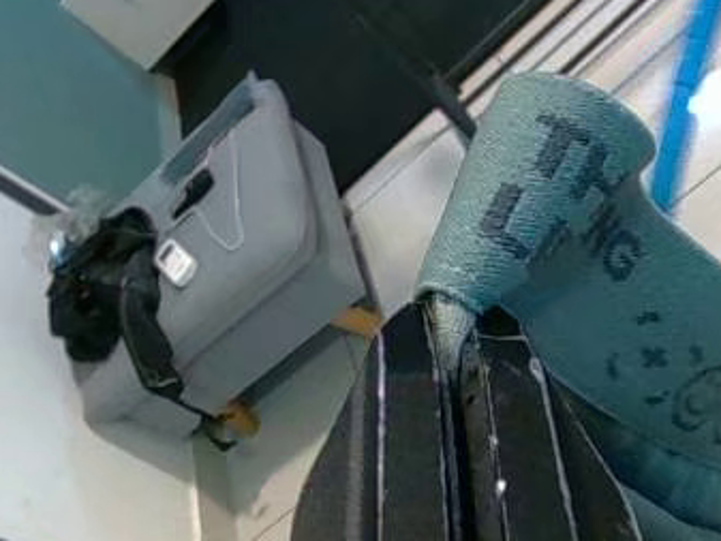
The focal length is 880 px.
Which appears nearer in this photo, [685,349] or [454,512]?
[454,512]

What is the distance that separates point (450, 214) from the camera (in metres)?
0.11

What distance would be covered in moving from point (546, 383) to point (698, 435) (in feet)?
0.21

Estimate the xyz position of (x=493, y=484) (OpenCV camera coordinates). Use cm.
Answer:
(1.2, 1.9, 7.8)

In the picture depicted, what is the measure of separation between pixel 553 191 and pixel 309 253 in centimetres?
113.8

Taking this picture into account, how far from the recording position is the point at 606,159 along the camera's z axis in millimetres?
111

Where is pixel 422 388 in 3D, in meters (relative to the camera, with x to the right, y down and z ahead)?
(0.006, 0.012, 0.088)

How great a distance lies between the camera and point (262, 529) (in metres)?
1.41

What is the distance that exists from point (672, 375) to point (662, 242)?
22 millimetres

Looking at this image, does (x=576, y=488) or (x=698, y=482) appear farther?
(x=698, y=482)

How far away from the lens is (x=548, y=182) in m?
0.11

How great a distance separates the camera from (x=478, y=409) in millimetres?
85

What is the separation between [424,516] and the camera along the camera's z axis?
76 mm

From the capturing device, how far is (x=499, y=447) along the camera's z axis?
8.1 cm

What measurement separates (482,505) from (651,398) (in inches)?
2.59

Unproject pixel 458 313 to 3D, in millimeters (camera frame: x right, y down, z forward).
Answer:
(11, 5, 100)

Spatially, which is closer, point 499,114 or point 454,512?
point 454,512

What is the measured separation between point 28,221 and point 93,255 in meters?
0.32

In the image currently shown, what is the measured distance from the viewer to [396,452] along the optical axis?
0.08 metres

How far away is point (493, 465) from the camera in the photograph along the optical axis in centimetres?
7.9

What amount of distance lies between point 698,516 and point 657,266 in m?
0.04
